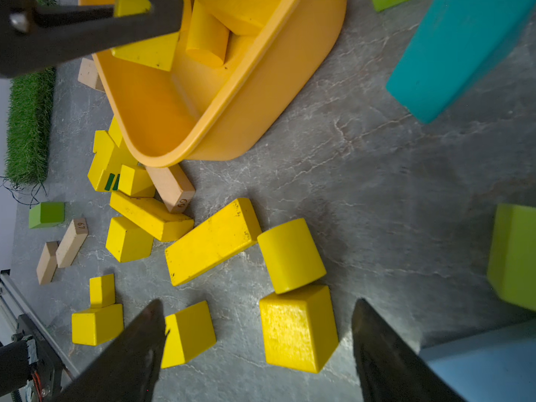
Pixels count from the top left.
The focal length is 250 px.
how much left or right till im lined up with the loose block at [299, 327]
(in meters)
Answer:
Right by 0.021 m.
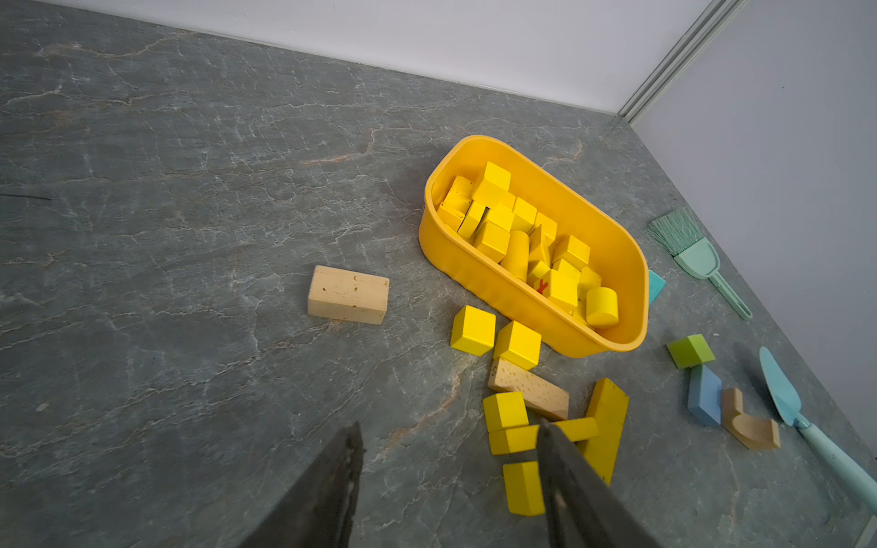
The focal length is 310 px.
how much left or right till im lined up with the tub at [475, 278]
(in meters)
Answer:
Right by 0.031 m.
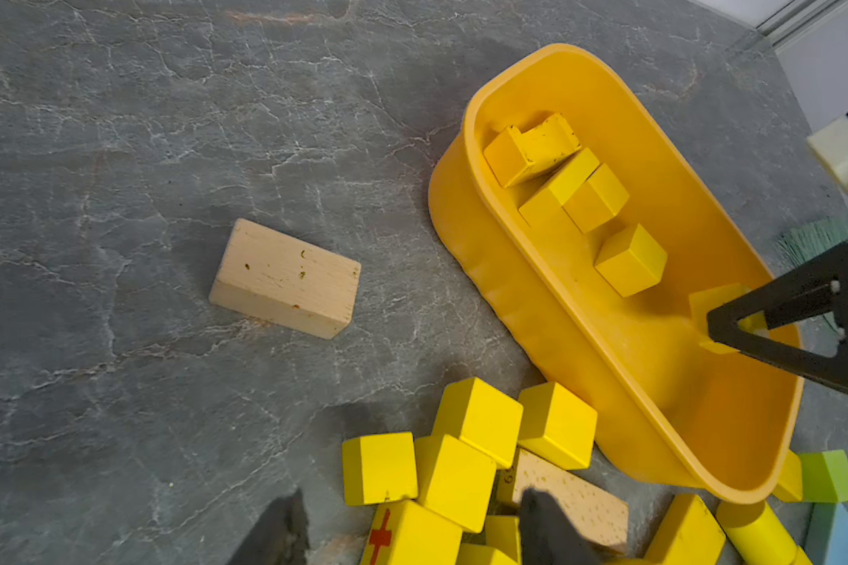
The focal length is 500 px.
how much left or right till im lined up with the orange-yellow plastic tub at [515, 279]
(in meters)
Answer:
Right by 0.058 m.
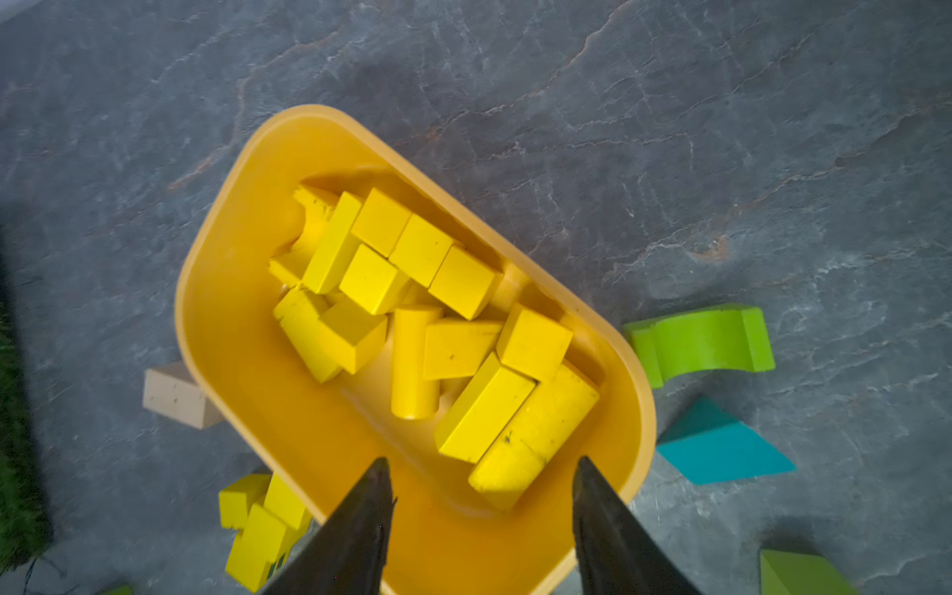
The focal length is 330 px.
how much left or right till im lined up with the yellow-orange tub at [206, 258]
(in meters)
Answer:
Left by 0.159 m.
